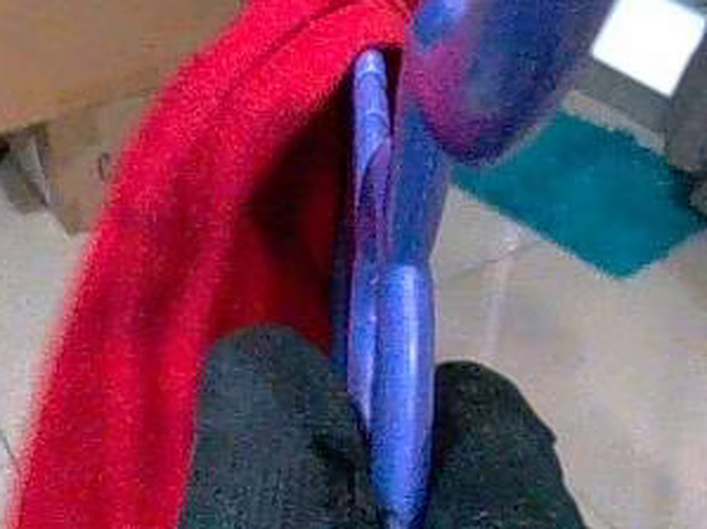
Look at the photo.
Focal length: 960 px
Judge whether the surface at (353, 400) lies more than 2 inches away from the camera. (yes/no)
yes
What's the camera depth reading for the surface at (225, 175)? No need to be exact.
approx. 5 inches
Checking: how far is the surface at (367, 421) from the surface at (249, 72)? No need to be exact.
approx. 2 inches
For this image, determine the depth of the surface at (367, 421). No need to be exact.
approx. 3 inches
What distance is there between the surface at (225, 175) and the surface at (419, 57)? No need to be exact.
approx. 2 inches
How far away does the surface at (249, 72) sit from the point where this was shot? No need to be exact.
approx. 5 inches
